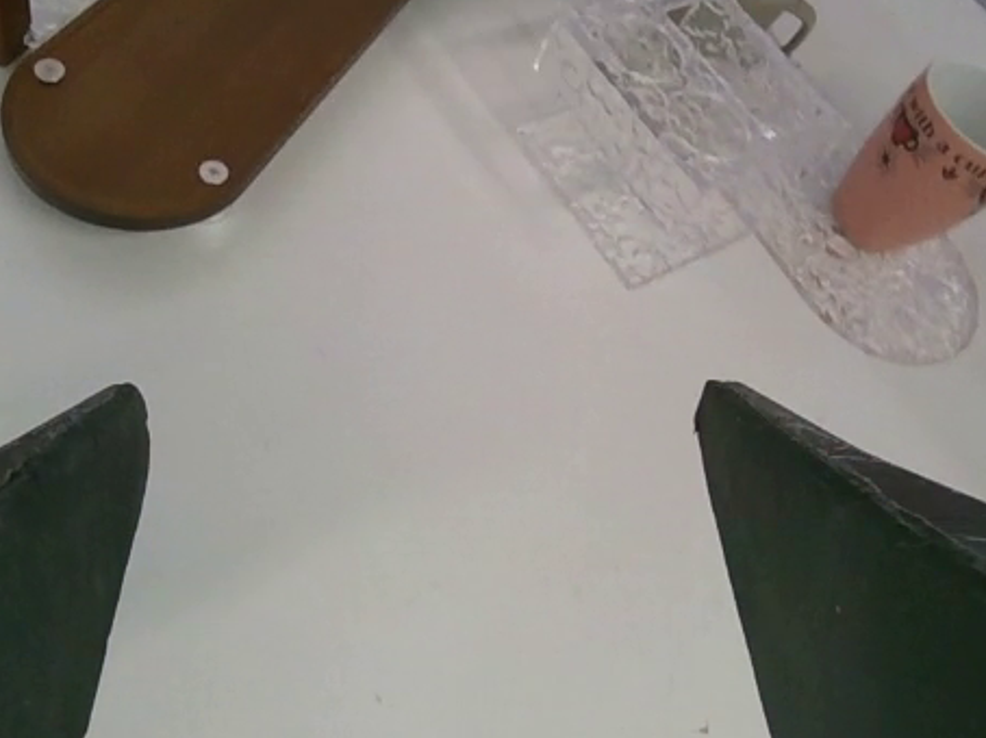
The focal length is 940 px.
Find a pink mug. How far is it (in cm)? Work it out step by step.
Location: (956, 146)
Edge pixels: (888, 117), (980, 209)
Apparent size = √((980 - 888)² + (209 - 117)²) = 130 px
Physical size ≈ 5.9 cm
Depth = focal length × physical size / apparent size = 940 × 5.9 / 130 = 42.7 cm
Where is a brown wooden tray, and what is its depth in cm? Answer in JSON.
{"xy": [170, 87], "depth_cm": 38.0}
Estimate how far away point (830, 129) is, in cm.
51.4
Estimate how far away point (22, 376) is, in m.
0.33
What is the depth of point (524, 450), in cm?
36.7
